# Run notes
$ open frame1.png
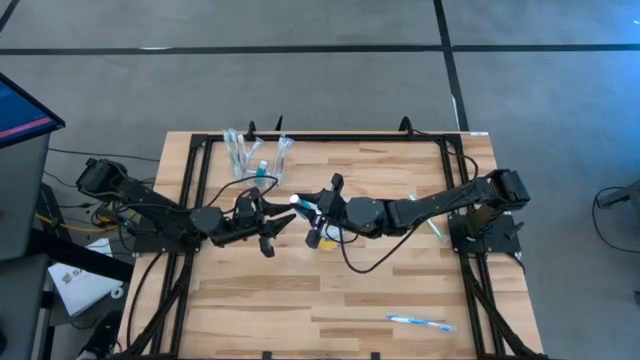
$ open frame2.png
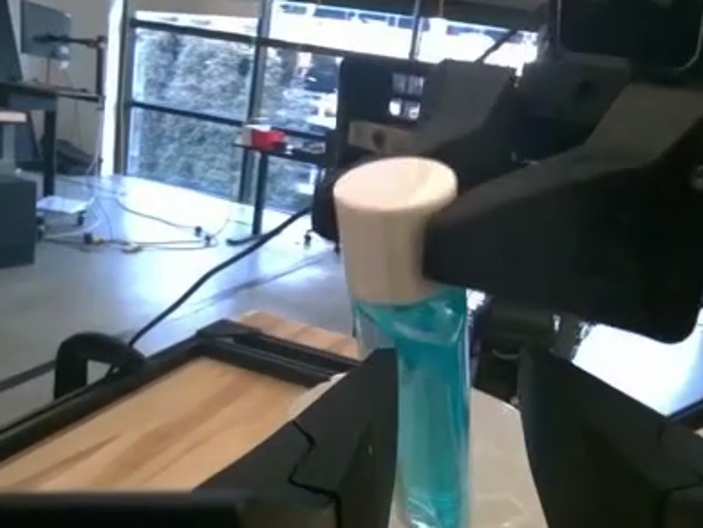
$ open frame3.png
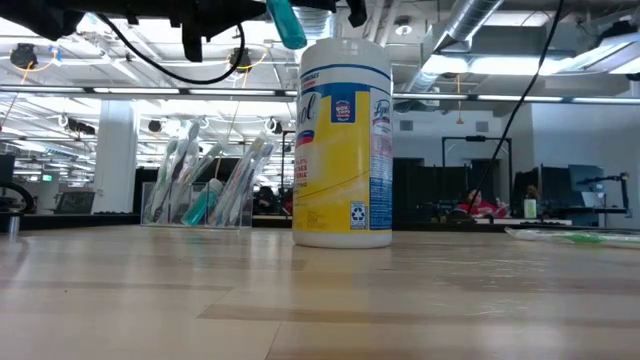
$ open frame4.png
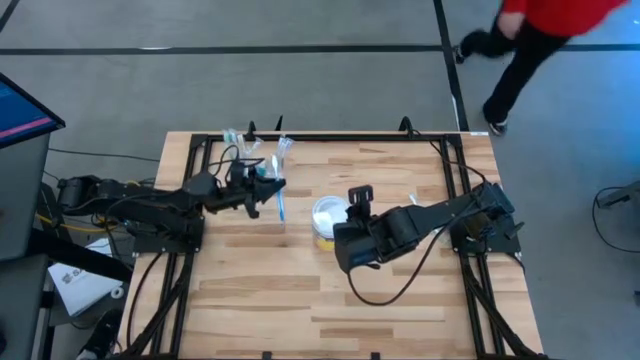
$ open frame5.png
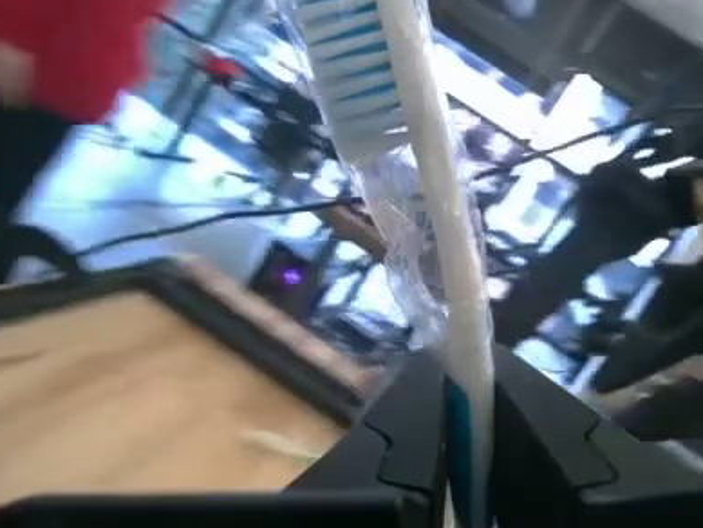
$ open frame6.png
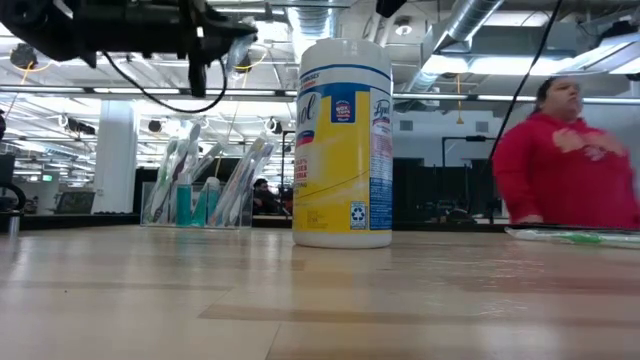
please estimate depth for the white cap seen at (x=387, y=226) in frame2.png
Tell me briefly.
Estimated at 0.10 metres.
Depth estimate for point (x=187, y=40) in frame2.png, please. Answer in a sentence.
I'd say 5.06 metres.
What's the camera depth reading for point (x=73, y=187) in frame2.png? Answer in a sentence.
Point (x=73, y=187) in frame2.png sits about 4.93 metres away.
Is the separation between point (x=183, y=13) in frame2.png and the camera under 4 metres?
Nope
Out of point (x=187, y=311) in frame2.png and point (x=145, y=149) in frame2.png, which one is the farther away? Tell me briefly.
Farther: point (x=145, y=149) in frame2.png
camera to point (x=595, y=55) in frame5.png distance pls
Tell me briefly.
Roughly 3.93 metres.
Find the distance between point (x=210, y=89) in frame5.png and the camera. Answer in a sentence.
Point (x=210, y=89) in frame5.png sits about 4.15 metres away.
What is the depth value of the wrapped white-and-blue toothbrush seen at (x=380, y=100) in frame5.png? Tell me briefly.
0.09 metres.
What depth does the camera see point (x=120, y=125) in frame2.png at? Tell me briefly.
5.39 metres or so.
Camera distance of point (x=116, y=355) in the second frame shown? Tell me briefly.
Approximately 0.65 metres.
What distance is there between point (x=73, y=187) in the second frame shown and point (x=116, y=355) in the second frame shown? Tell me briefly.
4.77 metres
